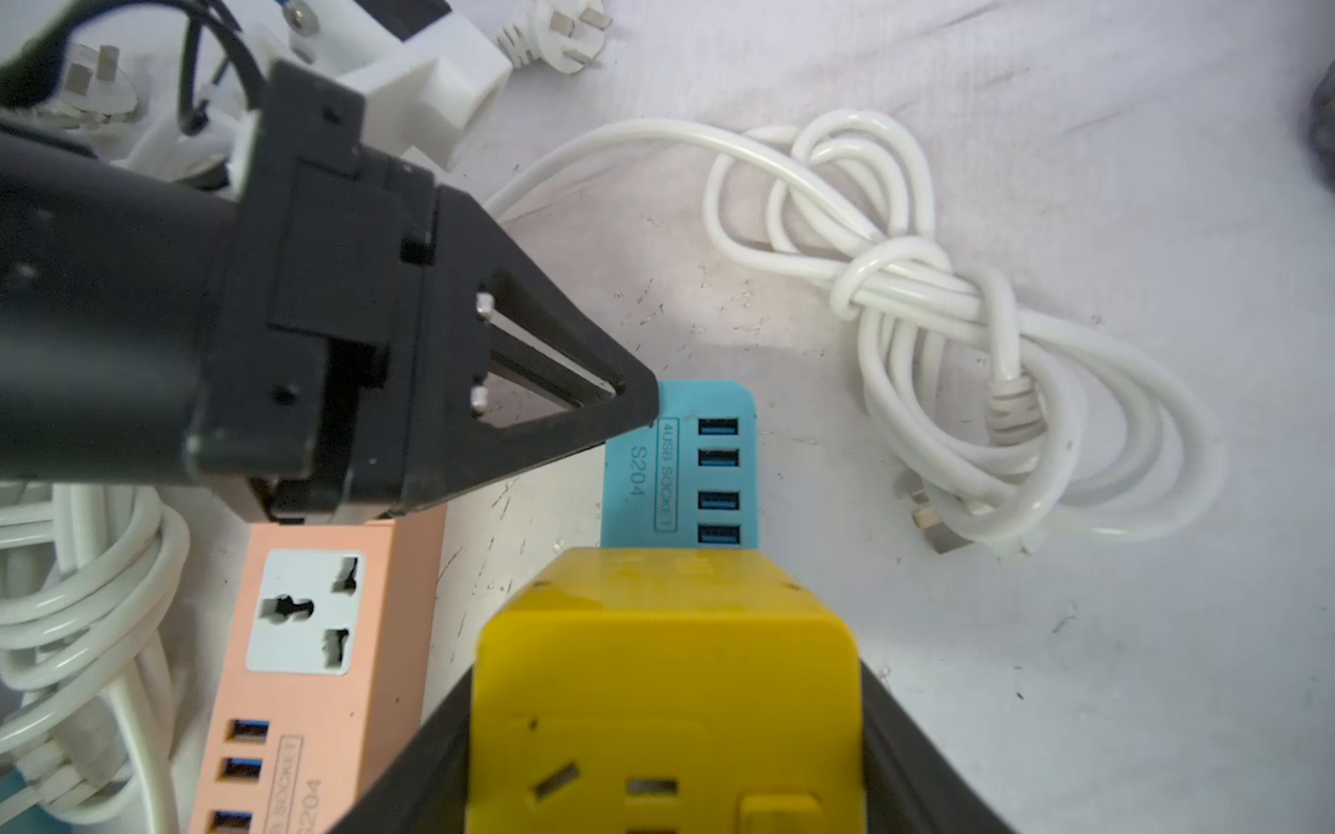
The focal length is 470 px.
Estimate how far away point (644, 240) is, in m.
0.205
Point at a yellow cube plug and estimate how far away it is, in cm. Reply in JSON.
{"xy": [650, 614], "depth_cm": 7.2}
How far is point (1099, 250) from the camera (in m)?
0.190
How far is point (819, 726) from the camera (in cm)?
7.2
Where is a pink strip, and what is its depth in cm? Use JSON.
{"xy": [317, 650], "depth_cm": 14.6}
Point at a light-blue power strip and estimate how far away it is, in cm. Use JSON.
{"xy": [679, 470], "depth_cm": 14.7}
